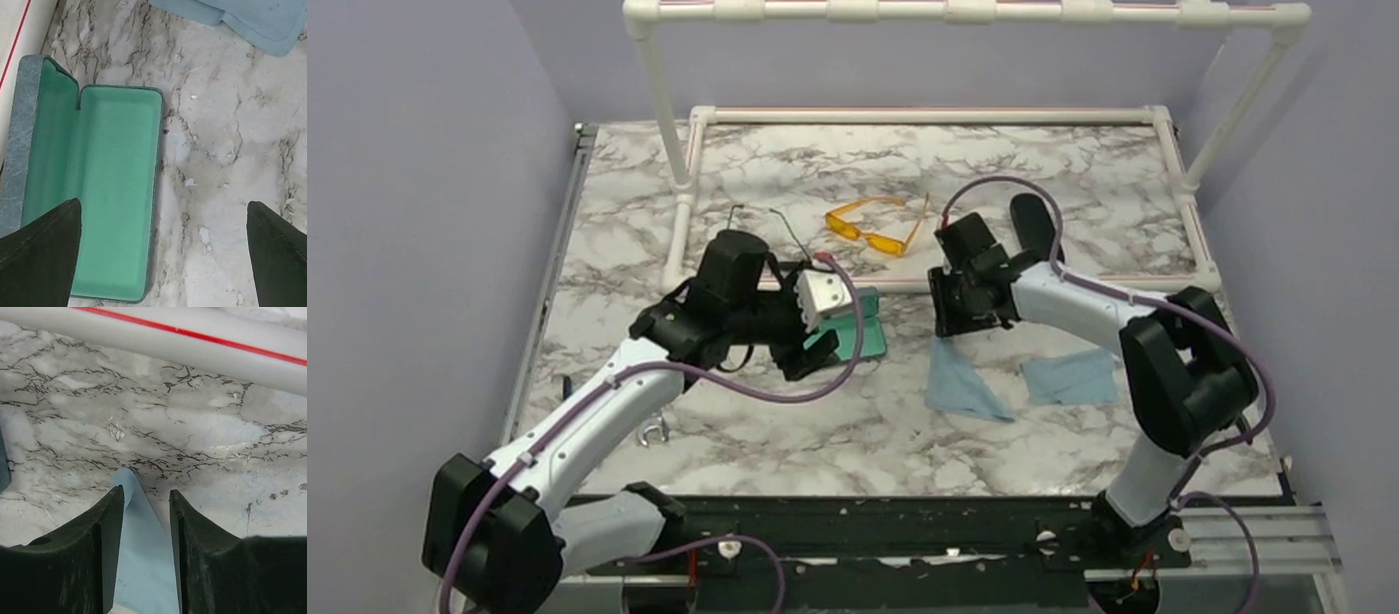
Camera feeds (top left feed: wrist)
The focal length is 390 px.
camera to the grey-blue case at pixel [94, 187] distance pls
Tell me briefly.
12.1 inches.
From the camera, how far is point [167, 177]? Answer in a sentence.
It's about 11.9 inches away.
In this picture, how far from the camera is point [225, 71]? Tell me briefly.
Estimated at 12.1 inches.
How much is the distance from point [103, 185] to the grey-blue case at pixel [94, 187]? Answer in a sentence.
I get 0.3 inches.
